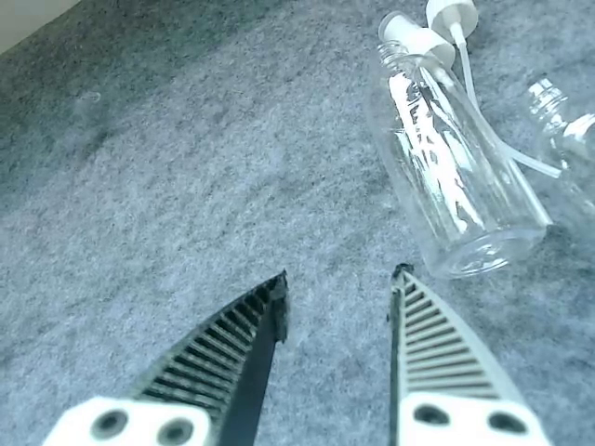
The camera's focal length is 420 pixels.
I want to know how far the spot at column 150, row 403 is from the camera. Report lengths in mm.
79mm.
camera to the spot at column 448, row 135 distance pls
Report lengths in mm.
160mm.
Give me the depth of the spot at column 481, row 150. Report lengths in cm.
15.7cm.
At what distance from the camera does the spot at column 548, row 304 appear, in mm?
152mm.
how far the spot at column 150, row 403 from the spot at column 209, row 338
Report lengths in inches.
0.9in.
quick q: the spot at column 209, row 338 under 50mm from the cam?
No.
